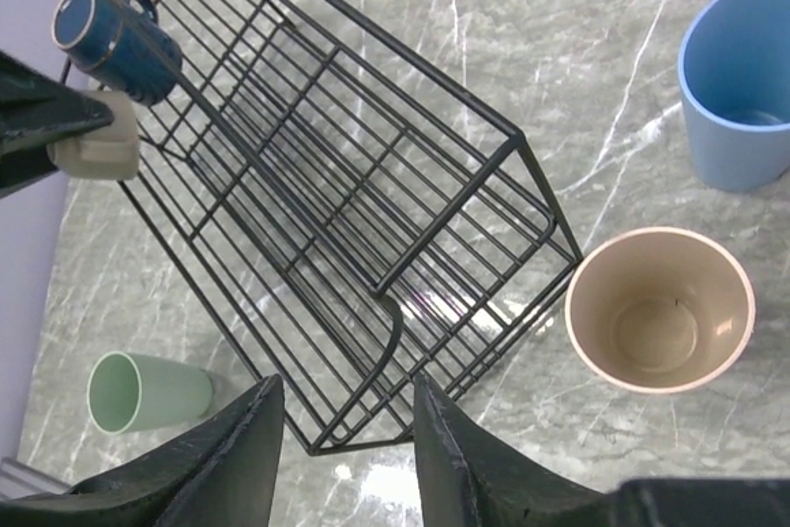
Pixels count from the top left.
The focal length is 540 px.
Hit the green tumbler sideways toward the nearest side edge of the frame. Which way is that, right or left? left
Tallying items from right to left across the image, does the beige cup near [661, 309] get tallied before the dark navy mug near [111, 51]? yes
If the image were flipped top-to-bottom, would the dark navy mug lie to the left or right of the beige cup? left
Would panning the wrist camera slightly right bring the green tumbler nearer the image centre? no
